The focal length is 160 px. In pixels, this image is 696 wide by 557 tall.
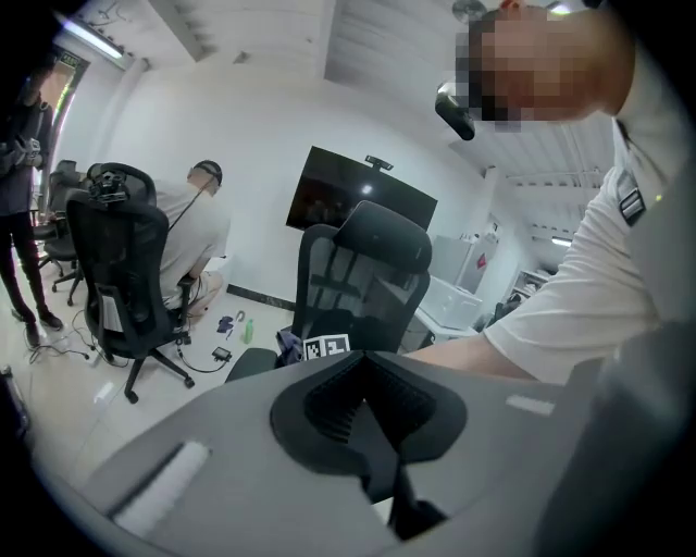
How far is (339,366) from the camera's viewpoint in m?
0.087

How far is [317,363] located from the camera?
0.088 meters

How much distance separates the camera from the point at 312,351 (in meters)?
0.328

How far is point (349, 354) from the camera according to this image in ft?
0.334

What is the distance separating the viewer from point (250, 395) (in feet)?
0.174

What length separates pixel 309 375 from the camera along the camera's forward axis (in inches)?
2.93

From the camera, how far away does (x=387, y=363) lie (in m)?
0.090

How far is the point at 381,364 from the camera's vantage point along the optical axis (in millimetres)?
90

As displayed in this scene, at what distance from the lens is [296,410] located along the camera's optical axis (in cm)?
4.8

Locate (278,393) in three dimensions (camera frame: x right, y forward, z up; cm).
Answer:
(-3.0, 5.8, -5.1)
